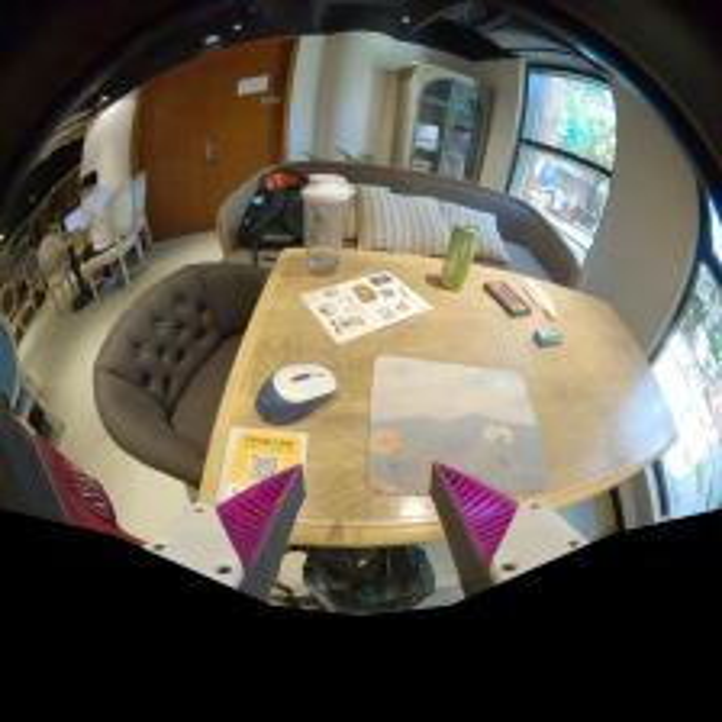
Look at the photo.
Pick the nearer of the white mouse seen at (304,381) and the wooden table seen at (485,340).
The white mouse
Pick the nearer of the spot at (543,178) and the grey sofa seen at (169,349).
The grey sofa seen at (169,349)
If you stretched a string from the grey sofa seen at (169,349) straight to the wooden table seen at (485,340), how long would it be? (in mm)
759 millimetres
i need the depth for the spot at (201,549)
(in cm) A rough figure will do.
7 centimetres
